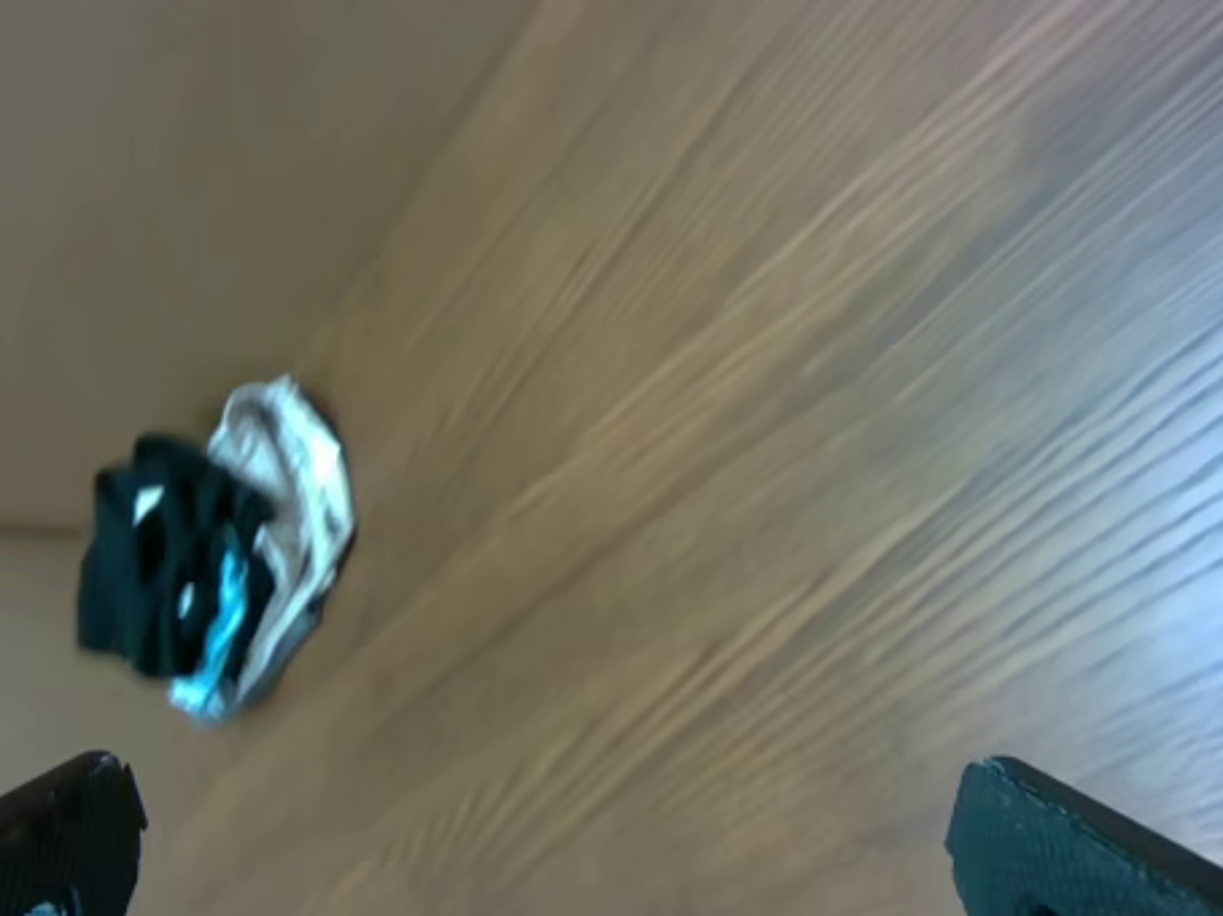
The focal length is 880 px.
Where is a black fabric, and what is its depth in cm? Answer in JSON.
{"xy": [154, 556], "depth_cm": 78.4}
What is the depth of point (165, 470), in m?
0.825
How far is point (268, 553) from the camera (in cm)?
77.9
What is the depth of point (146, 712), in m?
1.075
